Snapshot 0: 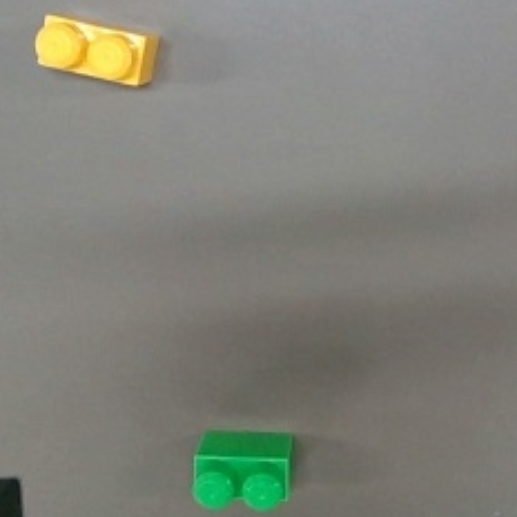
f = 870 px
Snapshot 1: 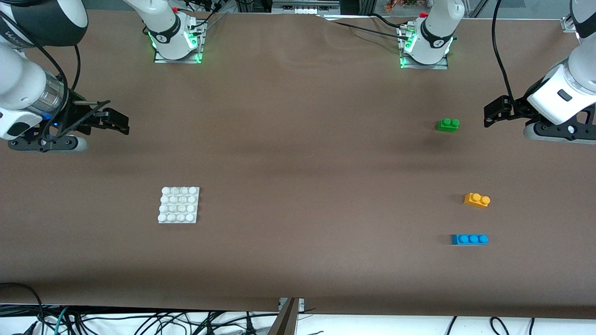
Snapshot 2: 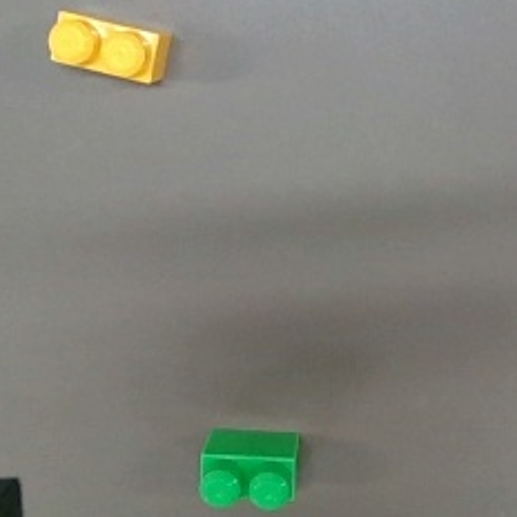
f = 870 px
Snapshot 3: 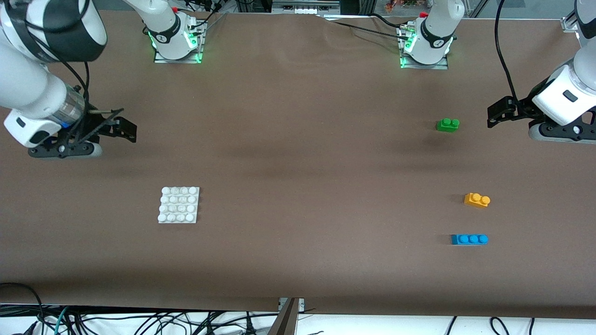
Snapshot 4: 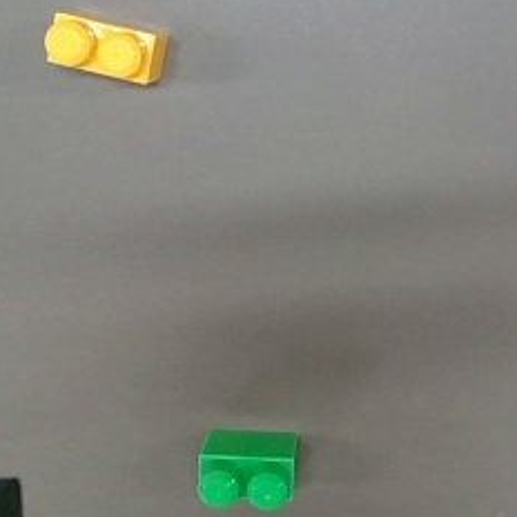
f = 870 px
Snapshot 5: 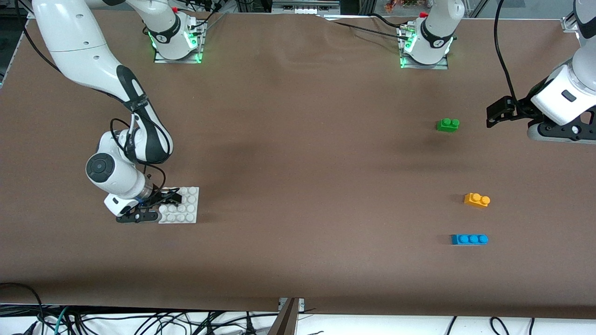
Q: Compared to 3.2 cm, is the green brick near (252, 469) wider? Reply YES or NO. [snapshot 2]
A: YES
